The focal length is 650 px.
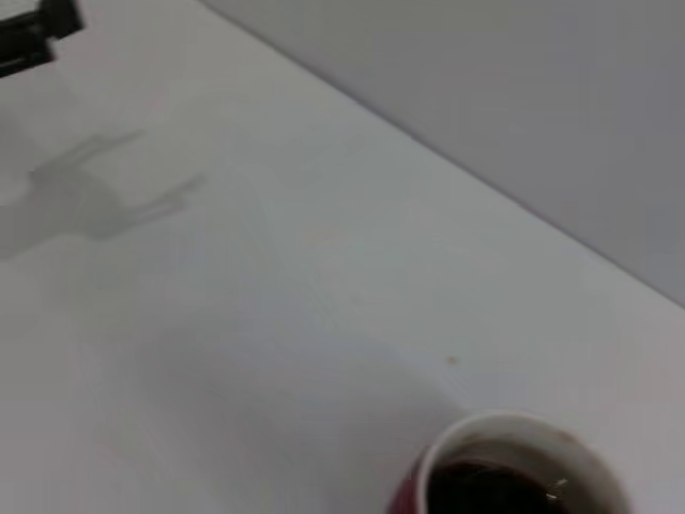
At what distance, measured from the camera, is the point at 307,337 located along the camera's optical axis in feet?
1.226

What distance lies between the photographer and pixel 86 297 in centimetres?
37.7

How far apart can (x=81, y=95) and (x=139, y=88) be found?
44 millimetres

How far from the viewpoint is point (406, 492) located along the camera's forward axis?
0.246 m

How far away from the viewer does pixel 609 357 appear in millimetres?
387

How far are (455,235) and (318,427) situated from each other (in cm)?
17.6

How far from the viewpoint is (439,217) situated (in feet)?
1.497

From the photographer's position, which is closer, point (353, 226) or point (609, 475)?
point (609, 475)

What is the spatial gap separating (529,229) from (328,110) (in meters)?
0.191

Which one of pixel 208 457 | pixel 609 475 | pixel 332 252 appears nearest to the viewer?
pixel 609 475

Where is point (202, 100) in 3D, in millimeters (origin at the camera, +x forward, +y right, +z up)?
(523, -118, 127)

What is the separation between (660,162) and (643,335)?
0.106m

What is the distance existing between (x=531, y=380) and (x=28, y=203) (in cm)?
33.3

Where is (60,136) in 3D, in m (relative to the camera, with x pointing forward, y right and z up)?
(0.474, -0.209, 0.088)

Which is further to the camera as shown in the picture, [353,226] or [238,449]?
[353,226]

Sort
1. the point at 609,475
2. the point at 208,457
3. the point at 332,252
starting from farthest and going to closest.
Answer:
the point at 332,252 > the point at 208,457 > the point at 609,475

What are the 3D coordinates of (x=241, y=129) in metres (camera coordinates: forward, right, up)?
(0.503, -0.084, 0.100)

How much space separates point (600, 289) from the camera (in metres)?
0.424

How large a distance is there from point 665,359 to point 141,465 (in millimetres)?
301

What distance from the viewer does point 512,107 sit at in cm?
42.9

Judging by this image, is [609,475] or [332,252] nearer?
[609,475]

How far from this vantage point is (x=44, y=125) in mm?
481

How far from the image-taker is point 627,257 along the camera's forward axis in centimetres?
42.9
